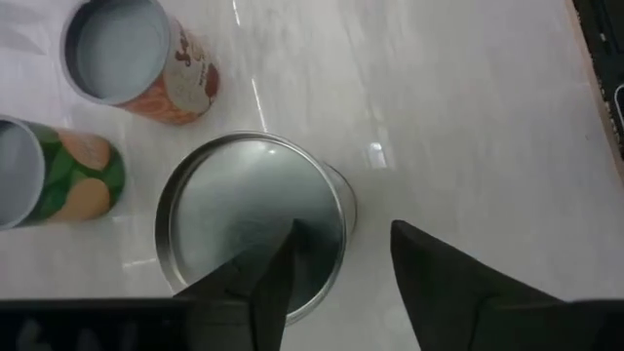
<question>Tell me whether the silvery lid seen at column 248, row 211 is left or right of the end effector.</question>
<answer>left</answer>
